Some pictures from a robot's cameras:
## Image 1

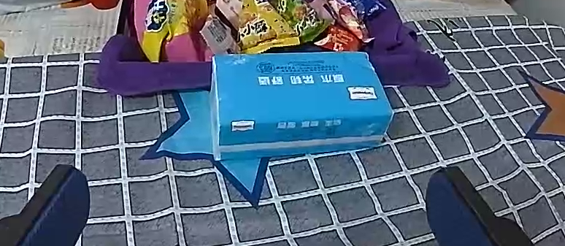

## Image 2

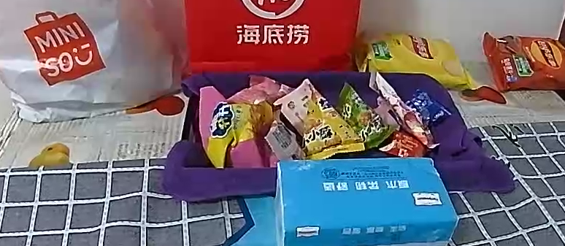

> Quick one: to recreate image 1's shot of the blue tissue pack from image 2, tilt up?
No.
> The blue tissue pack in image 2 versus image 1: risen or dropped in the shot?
Dropped.
